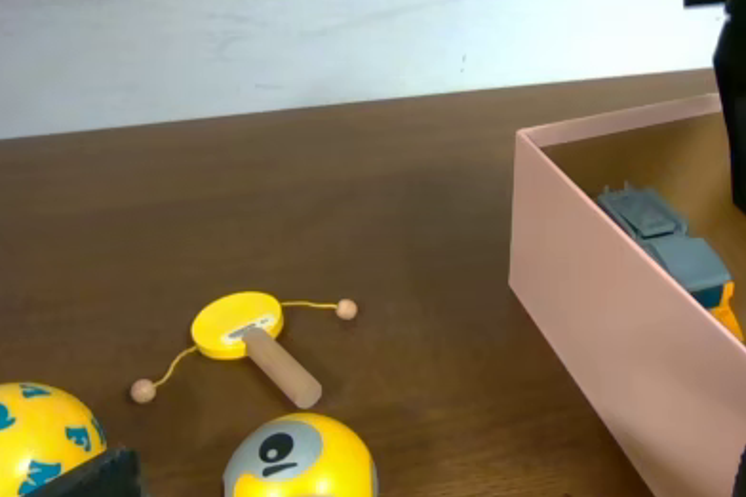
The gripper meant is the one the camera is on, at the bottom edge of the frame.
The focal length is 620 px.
The yellow ball at (16, 435): nearer than 27 centimetres to the end effector's fingertips? Yes or no?
=> yes
